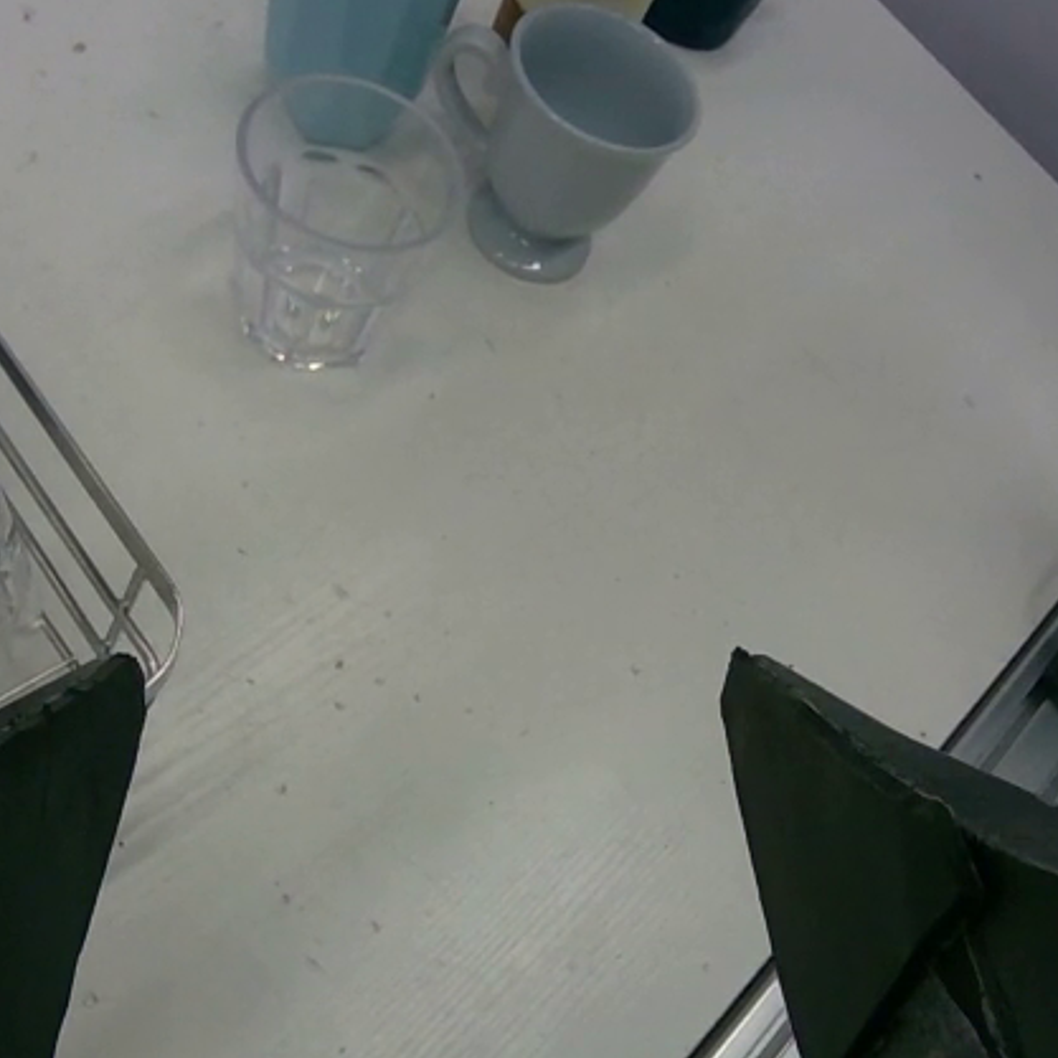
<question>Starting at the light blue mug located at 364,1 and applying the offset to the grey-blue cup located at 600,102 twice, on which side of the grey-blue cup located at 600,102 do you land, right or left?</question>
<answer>right</answer>
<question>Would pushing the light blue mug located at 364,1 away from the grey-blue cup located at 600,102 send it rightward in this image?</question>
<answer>no</answer>
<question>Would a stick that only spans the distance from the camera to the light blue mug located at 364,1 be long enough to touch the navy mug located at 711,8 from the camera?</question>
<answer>no</answer>
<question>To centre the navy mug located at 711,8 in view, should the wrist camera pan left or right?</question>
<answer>right</answer>
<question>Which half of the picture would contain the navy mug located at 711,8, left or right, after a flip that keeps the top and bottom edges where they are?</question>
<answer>left</answer>
